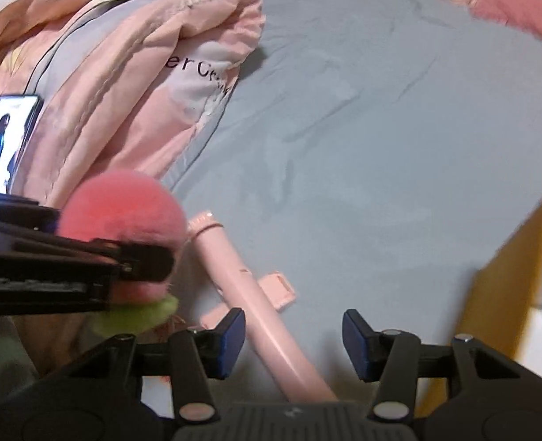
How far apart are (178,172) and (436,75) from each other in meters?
0.373

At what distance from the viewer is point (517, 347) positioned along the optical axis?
0.324ft

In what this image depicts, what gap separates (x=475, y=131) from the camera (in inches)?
13.00

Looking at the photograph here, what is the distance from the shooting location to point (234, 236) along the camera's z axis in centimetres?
27.8

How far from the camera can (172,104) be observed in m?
0.314

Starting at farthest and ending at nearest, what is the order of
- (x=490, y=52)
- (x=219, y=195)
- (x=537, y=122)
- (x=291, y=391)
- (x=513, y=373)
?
(x=490, y=52) → (x=537, y=122) → (x=219, y=195) → (x=291, y=391) → (x=513, y=373)

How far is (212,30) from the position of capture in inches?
13.33

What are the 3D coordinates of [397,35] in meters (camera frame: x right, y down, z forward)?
(0.209, -0.321, 0.470)

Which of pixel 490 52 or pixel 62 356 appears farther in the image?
pixel 490 52

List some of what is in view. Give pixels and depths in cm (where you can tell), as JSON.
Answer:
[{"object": "pom-pom", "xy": [125, 209]}, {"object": "pink quilt", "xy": [125, 72], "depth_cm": 26.6}, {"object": "lit phone", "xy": [5, 142]}]

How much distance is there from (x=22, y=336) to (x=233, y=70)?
0.386m

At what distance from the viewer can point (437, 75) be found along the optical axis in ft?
1.304

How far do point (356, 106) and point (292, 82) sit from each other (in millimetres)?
92

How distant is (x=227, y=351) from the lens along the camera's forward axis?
0.326ft

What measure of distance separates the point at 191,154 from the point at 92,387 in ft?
0.974

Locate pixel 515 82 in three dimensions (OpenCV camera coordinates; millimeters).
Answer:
(394, -235, 394)

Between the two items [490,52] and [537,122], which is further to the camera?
[490,52]

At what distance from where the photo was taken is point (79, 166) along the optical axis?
0.850ft
